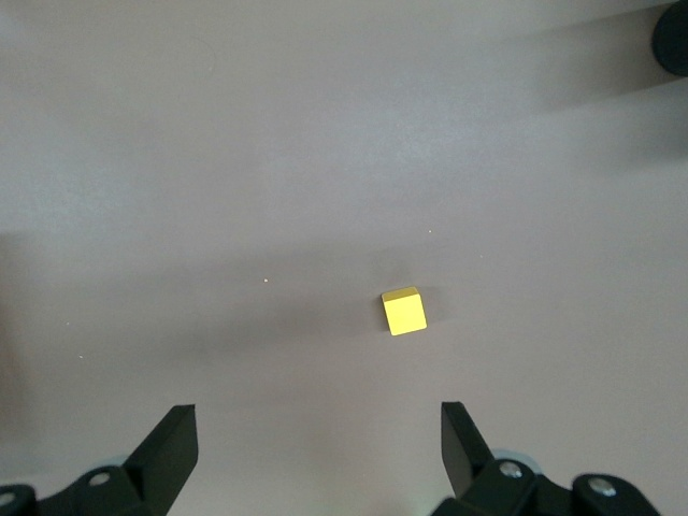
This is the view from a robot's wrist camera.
Is distance camera to the block smaller than 380 millimetres? Write 1 for yes and 0 for no.
Answer: 0
What's the depth of point x=317, y=172 in this frame? Measure in mm. Just the number.
Answer: 575
